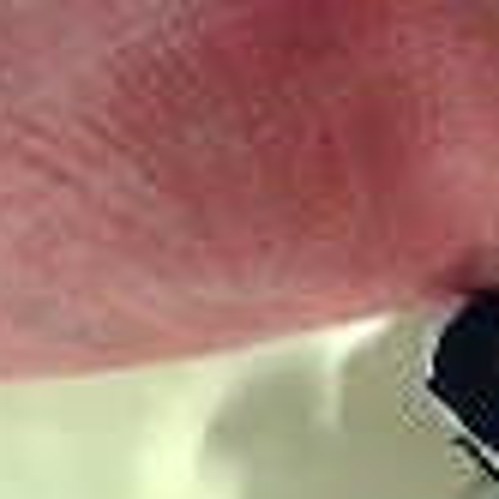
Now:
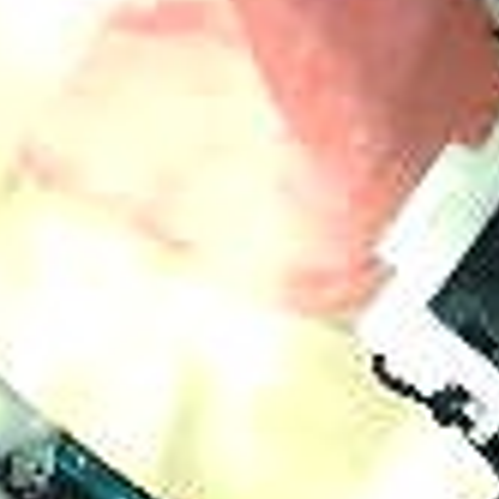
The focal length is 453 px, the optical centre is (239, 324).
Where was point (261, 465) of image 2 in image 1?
out of view
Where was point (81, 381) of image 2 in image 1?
out of view
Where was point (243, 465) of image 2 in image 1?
out of view
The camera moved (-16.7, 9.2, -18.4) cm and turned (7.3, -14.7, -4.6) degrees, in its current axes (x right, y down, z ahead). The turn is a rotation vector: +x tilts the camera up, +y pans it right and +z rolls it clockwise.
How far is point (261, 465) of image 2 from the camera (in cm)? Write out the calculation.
In image 1: out of view, so can't triangulate
Estimated depth: about 38.3 cm
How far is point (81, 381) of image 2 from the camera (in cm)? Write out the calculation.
In image 1: out of view, so can't triangulate
Estimated depth: about 47.2 cm
